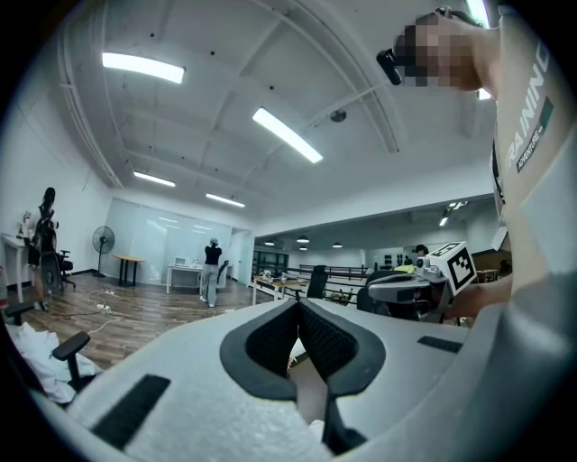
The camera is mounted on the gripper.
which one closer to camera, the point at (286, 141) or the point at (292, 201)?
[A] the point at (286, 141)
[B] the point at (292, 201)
[A] the point at (286, 141)
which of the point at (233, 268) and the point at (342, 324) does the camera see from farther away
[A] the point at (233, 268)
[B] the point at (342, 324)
[A] the point at (233, 268)
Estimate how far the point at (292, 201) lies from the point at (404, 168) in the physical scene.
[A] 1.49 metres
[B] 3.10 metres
[B] 3.10 metres
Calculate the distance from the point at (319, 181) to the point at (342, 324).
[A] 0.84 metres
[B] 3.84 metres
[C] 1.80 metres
[B] 3.84 metres
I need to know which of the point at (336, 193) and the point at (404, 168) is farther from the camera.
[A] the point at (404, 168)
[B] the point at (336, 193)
[B] the point at (336, 193)
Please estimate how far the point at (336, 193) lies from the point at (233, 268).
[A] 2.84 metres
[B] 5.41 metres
[B] 5.41 metres
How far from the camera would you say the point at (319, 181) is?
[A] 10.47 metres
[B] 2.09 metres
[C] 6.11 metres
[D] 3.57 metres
[D] 3.57 metres
